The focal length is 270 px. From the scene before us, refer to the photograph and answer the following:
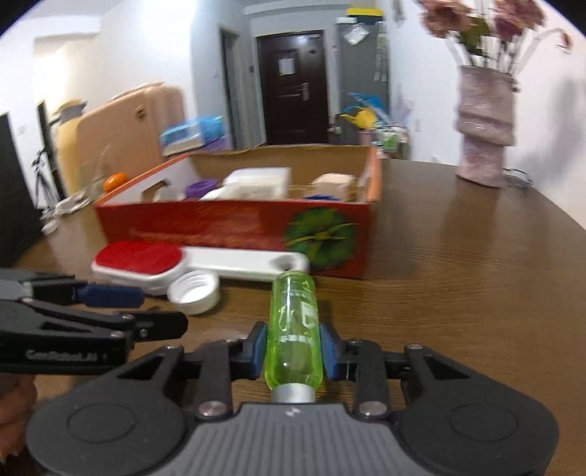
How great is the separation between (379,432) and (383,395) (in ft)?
0.05

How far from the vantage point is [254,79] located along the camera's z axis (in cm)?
373.4

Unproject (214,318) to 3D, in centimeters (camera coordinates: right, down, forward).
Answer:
(-6.1, 4.1, 19.9)

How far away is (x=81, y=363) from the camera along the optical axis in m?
0.09

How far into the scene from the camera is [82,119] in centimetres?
46.1

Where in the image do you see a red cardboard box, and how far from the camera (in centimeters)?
(234, 223), 22.2 centimeters

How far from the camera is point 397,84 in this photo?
1.88m

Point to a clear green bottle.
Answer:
(293,330)

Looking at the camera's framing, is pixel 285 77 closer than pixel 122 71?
No

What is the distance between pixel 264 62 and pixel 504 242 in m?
4.77

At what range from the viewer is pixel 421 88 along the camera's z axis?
1.29 meters

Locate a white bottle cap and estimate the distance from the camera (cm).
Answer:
[194, 291], 20.5 cm

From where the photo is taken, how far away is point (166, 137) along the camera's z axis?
48.5 centimetres

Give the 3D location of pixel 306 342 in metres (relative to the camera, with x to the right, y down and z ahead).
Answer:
(0.005, 0.036, 0.123)

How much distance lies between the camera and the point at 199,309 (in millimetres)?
200

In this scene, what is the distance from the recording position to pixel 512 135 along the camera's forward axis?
0.34 meters

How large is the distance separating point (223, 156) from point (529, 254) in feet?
1.54

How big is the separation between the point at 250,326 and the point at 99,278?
181 millimetres

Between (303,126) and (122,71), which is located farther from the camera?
(303,126)

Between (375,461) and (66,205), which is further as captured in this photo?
(66,205)
